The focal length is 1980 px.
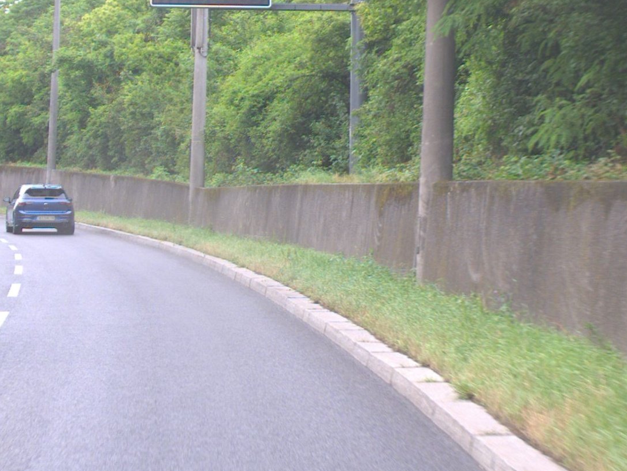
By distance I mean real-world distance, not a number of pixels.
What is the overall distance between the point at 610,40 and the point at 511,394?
9140 mm

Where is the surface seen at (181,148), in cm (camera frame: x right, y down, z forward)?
(-443, -289, 6629)

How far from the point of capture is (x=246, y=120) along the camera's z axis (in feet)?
156

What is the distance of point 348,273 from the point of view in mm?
24903

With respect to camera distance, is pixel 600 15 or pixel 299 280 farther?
pixel 299 280

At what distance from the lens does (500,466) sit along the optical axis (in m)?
10.5

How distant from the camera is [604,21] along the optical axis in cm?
1684

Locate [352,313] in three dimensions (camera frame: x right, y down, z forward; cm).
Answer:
(40, 80, 2045)

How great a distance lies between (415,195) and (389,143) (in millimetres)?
11466

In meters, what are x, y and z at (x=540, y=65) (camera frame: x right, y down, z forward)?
(2.91, -2.16, 25.47)

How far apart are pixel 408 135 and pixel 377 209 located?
599 centimetres

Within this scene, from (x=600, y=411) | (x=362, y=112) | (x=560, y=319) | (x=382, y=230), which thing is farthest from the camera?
(x=362, y=112)

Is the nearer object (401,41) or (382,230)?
(382,230)

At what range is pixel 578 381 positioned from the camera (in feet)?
39.6

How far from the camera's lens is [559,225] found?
16946mm

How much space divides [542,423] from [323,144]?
32.6 m

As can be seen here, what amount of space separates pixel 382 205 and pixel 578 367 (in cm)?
1525

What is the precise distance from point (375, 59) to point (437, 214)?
14250mm

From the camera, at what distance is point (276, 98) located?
44631 millimetres

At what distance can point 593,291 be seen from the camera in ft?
50.6

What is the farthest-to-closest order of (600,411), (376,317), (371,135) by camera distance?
(371,135)
(376,317)
(600,411)

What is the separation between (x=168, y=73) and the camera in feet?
240

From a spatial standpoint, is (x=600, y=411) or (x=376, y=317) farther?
(x=376, y=317)
